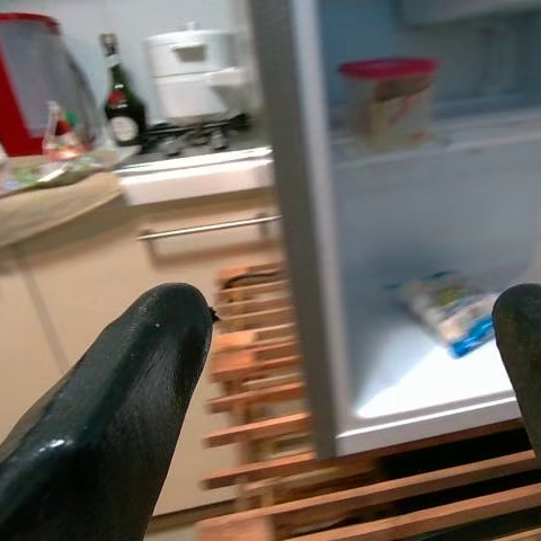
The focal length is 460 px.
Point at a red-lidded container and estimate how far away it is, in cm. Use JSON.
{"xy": [387, 89], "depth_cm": 37.3}
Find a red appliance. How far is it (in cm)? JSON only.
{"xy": [11, 61], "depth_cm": 87.2}
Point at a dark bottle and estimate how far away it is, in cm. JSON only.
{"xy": [124, 107], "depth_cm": 99.1}
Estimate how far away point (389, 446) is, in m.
0.39
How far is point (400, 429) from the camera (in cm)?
37.9
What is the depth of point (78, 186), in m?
0.69
